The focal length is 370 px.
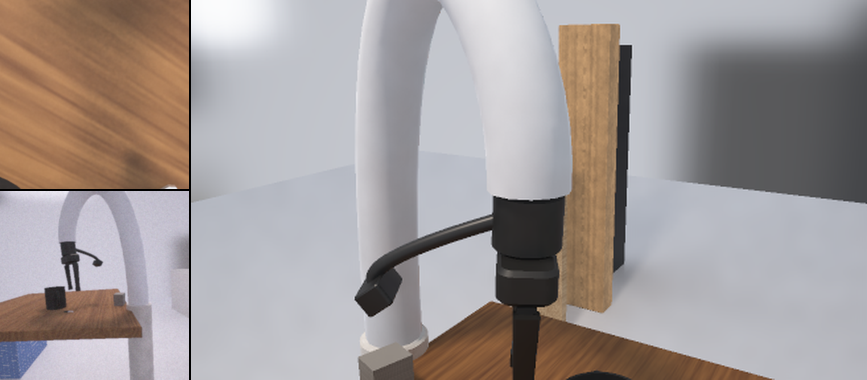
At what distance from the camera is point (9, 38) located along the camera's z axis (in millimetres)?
177

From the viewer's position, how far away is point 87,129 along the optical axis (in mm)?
209

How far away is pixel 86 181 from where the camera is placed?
22.8cm

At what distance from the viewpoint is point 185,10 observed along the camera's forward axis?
18.4cm

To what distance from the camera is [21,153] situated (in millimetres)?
211

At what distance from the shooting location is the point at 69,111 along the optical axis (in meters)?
0.202

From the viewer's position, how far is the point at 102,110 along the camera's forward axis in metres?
0.204
